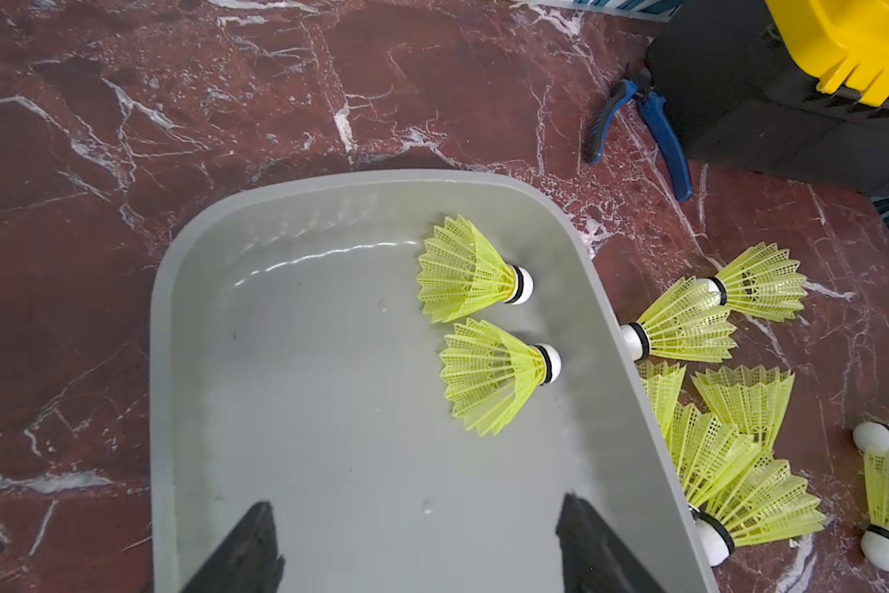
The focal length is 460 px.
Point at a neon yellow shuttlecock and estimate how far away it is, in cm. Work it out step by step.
Pixel: (468, 281)
Edge pixels: (431, 319), (494, 248)
Apparent size = sqrt((494 - 431)^2 + (319 - 248)^2) = 95 px
Actual size ≈ 6.0 cm
Depth = focal length * actual size / apparent size = 460 * 6.0 / 95 = 29.1 cm
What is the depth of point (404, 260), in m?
0.327
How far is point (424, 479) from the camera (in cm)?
27.8
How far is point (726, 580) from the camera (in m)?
0.318
